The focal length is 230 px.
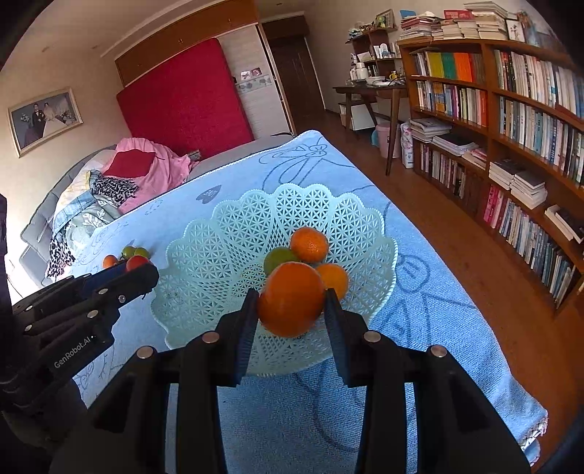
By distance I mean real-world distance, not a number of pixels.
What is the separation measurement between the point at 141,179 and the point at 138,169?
25.2 centimetres

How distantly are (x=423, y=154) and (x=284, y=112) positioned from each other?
235.4 centimetres

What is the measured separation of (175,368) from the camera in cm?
6.2

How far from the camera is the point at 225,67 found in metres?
2.283

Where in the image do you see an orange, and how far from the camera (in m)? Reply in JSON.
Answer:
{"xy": [291, 299], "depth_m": 0.108}

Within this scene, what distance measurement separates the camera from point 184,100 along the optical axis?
2.470m

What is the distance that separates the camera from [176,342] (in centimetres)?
13.8

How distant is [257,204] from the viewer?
0.900 ft

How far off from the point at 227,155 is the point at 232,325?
2268mm

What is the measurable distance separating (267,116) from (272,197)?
335.4 cm

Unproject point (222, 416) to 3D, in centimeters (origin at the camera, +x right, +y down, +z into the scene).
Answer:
(-5.5, 14.7, 13.7)

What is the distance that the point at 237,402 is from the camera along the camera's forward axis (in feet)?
0.477

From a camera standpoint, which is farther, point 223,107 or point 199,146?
point 199,146

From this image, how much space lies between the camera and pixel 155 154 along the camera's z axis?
1.778 metres

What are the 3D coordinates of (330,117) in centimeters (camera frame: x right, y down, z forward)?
(83.0, -244.0, 399.6)

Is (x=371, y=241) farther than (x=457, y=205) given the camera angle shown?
No

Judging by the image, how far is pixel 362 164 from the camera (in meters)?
2.006

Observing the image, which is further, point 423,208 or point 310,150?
point 423,208

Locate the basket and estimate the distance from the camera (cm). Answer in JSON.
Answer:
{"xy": [226, 233], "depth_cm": 26.7}
